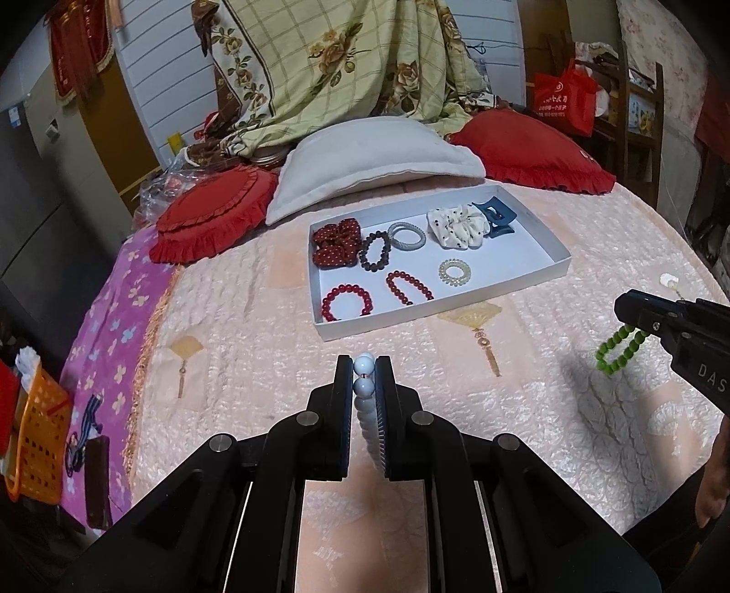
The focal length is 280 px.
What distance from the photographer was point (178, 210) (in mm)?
515

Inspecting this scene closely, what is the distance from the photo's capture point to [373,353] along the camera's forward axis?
11.55 inches

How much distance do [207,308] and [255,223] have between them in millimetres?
187

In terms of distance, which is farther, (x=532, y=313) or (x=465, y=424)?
(x=532, y=313)

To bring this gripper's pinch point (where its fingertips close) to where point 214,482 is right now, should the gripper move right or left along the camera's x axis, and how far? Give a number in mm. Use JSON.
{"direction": "left", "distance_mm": 36}

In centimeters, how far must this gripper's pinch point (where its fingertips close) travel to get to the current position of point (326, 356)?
17.9

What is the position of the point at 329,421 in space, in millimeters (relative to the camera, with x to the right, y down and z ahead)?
(-10, 37, 80)

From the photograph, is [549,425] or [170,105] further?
[170,105]

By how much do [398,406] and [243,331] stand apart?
312 mm

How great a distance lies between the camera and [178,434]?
259 millimetres

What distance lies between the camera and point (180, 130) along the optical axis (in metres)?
0.883

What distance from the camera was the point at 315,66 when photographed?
0.707m

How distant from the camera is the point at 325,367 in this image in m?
0.294

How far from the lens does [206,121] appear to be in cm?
86.1

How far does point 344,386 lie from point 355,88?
3.078 feet

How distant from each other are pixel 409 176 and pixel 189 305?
45.1 cm

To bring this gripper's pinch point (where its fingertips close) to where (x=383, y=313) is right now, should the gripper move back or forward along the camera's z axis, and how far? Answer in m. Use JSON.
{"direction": "forward", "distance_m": 0.164}

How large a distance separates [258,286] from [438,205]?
314 mm

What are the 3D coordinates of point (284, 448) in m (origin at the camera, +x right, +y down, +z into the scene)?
(-0.021, 0.040, 0.066)

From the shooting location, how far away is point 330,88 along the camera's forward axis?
765 millimetres

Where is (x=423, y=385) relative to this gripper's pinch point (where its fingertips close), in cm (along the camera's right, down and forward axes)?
(6.0, 4.9, 12.9)

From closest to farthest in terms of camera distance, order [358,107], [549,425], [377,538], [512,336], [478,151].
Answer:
[377,538]
[549,425]
[512,336]
[478,151]
[358,107]

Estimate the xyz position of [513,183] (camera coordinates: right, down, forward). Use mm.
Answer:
(307, -234, 476)

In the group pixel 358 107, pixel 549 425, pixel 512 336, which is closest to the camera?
pixel 549 425

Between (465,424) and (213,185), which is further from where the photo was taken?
(213,185)

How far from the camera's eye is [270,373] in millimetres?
300

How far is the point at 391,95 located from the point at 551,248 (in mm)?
827
